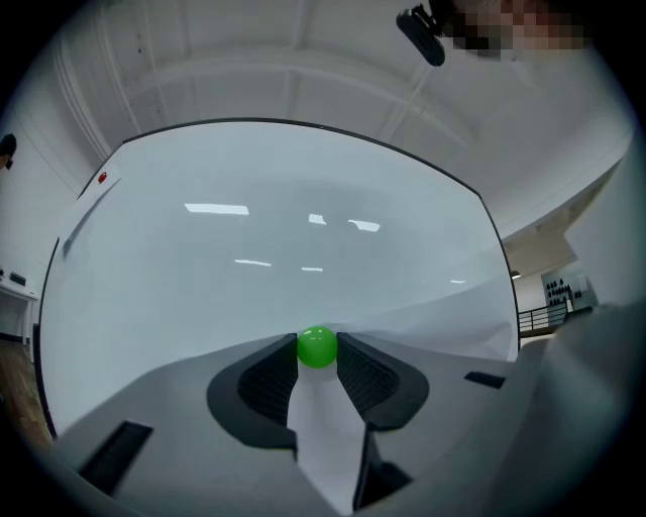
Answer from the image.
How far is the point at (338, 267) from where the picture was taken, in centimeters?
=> Approximately 16.2 centimeters.
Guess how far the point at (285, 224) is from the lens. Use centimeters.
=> It's about 16.6 centimeters away.
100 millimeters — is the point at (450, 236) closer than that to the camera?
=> Nope
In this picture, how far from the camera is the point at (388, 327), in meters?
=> Somewhere near 0.149 meters.
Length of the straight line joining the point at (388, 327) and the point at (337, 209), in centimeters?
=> About 15.3 centimeters apart.
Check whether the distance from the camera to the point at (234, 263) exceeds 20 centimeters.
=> Nope
